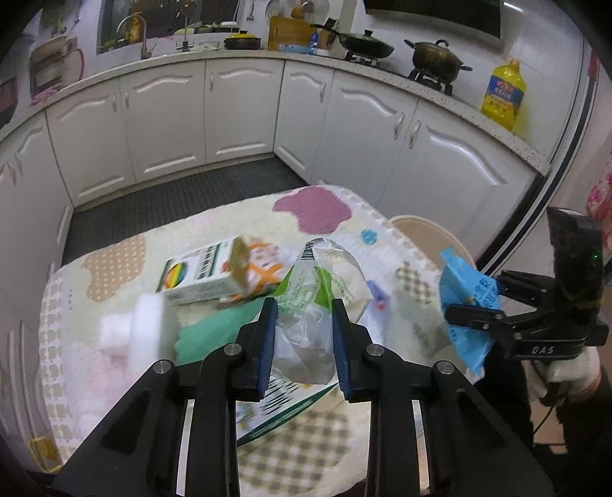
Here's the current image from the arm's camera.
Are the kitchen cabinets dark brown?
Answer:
No, they're white.
Which one's nearer, the white carton box at 203,274 or the patterned tablecloth at 318,211?
Answer:
white carton box
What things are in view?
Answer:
There are black grippers, plastic packaging, boxes, a green cloth, a patterned tablecloth, white cabinets, pans on a stove, a faucet and a yellow bottle.
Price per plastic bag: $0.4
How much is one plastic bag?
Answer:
One plastic bag costs $0.4.
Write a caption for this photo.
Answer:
A robotic gripper holds a crumpled plastic bag above a cluttered table in a kitchen.
